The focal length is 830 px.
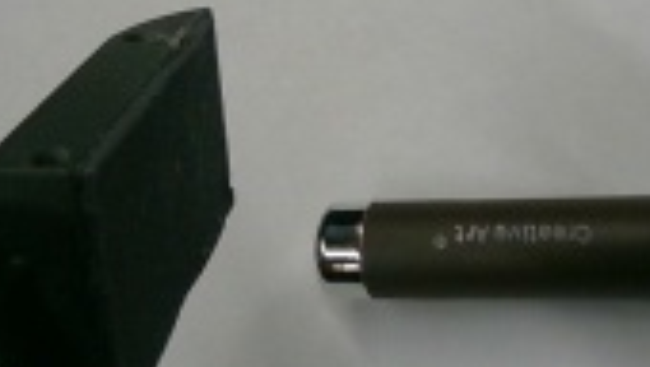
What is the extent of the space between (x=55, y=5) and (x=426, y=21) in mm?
114

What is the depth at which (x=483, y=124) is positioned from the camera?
180 mm

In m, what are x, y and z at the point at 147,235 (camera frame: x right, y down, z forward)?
(-0.017, 0.005, 0.084)

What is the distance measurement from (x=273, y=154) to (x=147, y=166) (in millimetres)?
115

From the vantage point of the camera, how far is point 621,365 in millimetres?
152

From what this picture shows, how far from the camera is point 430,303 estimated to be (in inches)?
6.73

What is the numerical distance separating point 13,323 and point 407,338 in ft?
0.340

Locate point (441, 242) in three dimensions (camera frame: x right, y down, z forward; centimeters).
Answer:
(2.2, 1.1, 15.3)

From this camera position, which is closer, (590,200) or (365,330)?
(590,200)

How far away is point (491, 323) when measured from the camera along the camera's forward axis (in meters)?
0.165

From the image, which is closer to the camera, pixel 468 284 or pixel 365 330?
pixel 468 284

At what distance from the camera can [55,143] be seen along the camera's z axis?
7.6cm

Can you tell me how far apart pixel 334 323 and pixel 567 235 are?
5.5 cm

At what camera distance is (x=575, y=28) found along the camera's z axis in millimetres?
179

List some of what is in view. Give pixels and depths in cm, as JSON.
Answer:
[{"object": "dark comb", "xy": [552, 246], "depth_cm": 14.7}]

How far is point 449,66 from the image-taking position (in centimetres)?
18.8

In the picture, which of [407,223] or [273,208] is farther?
[273,208]

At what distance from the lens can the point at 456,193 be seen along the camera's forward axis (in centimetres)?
17.7
